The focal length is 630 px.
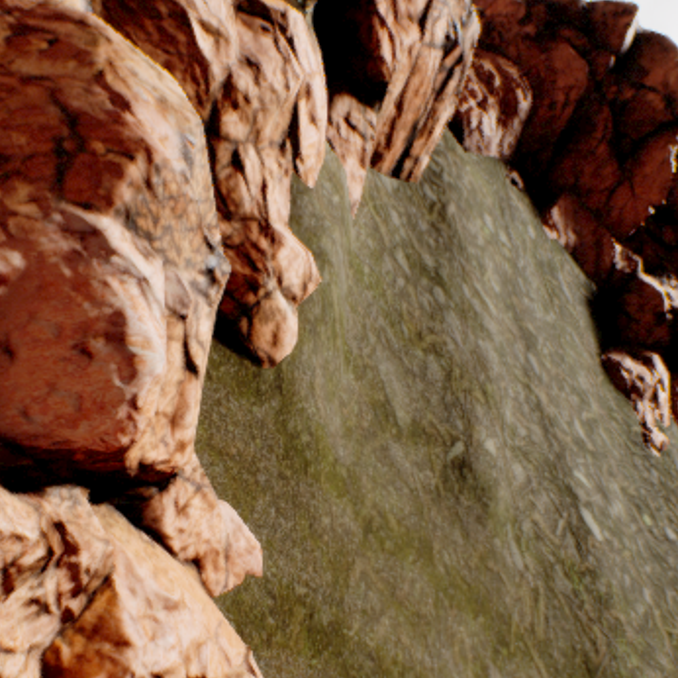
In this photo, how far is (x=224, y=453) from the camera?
11.4m

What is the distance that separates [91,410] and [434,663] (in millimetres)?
11583

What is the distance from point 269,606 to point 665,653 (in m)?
20.0

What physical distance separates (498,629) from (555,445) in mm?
9988

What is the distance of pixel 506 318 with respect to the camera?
27419mm

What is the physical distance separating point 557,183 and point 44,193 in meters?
37.7

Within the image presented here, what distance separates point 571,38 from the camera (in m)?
41.2

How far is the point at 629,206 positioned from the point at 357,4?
93.8 feet

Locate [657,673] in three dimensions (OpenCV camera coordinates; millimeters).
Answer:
(11479, 12173, 22163)

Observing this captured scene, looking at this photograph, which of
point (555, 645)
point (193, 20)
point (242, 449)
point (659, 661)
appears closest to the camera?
point (242, 449)

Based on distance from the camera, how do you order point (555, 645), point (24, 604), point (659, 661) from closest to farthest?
point (24, 604) → point (555, 645) → point (659, 661)

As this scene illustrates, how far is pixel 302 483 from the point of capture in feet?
42.3

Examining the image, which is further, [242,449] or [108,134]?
[242,449]

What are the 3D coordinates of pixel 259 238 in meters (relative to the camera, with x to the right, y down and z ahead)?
(-1.69, -1.96, 13.33)

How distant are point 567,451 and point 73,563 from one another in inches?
913

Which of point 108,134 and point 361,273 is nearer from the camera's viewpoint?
point 108,134

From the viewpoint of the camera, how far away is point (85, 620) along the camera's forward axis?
706 centimetres

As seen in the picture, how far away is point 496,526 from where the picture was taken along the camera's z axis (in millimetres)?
19422

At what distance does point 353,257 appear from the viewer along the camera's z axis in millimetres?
19027

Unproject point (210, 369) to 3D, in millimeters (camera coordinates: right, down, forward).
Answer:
(-2480, 638, 11850)

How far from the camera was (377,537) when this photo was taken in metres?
14.5

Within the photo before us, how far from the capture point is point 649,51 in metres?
42.9

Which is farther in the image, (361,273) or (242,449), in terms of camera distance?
(361,273)
